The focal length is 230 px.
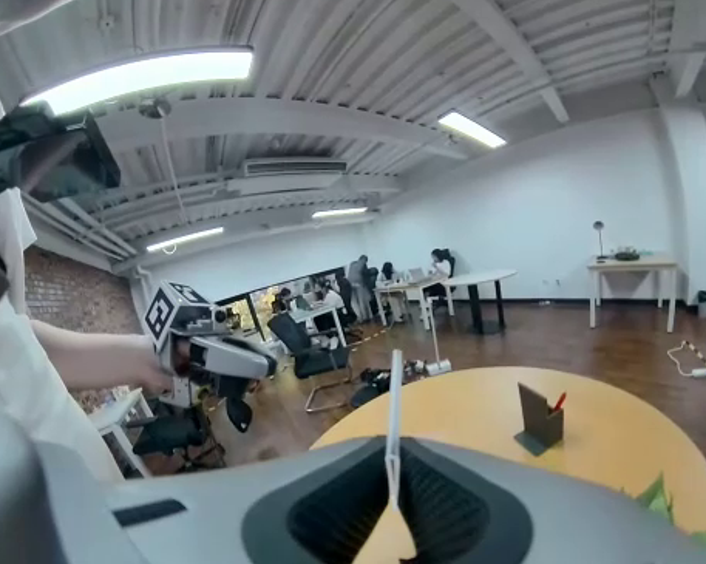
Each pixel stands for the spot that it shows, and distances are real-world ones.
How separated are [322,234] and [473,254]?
372.0 centimetres

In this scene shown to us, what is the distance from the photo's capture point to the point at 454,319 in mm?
3679

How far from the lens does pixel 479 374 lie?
2.368 feet

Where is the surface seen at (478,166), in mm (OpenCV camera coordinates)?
(2052, -2064, 3495)

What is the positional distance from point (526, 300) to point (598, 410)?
3.732 metres

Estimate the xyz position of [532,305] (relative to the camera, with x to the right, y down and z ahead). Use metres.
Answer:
(2.904, 0.301, 3.099)

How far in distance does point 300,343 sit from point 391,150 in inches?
134.02

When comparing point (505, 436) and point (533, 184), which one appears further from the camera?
point (533, 184)

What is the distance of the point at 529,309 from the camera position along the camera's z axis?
2.971 metres

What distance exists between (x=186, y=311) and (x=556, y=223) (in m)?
4.042

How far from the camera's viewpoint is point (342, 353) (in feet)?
7.711

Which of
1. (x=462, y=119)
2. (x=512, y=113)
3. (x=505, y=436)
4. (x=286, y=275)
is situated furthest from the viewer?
(x=286, y=275)

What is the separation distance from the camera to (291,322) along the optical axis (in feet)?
7.640

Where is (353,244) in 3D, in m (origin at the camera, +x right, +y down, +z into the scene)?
(-0.009, -1.017, 6.440)

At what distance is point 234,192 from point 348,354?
2.871 meters

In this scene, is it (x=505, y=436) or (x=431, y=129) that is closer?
(x=505, y=436)

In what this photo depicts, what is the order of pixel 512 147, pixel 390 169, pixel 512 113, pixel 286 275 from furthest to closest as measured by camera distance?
pixel 286 275
pixel 390 169
pixel 512 147
pixel 512 113

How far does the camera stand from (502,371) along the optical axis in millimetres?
683

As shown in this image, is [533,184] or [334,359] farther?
[533,184]

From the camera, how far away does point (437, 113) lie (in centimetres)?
269.2

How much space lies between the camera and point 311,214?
217.52 inches

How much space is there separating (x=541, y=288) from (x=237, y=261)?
237.17 inches

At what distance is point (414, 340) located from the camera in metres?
3.302
